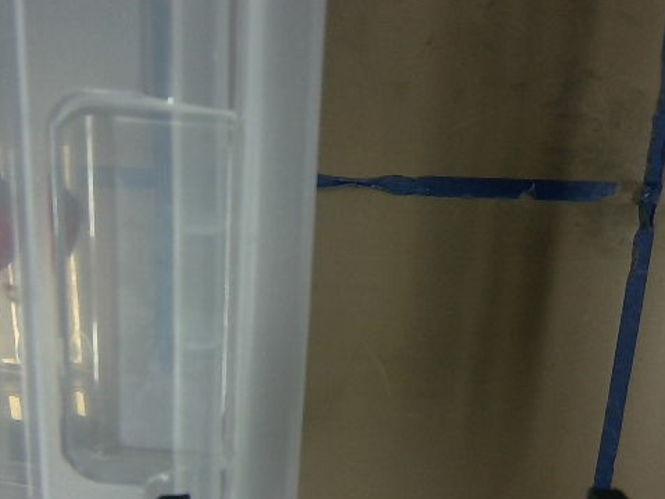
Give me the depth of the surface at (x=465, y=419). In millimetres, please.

343

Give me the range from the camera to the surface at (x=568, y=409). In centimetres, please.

34.1

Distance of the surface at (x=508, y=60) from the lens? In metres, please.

0.302

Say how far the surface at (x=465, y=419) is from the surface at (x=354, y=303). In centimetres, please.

8.9

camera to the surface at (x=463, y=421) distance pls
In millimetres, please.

343

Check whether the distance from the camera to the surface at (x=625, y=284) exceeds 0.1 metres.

yes

